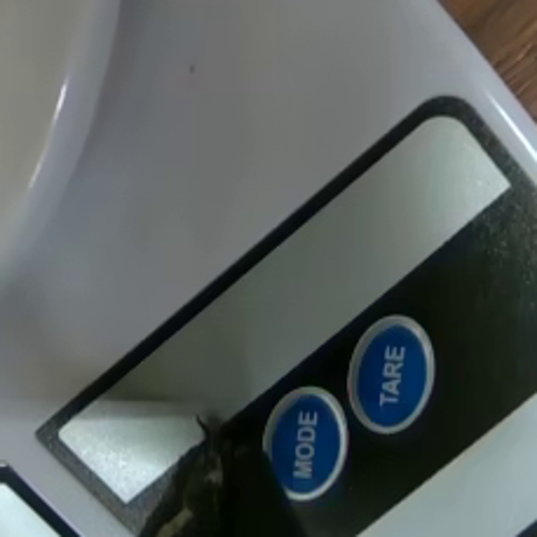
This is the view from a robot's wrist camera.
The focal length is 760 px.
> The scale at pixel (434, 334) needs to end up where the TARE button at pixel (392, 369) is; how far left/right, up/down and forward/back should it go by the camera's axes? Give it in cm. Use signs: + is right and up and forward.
(-0.5, -0.5, 0.0)
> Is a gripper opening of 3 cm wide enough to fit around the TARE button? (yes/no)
yes
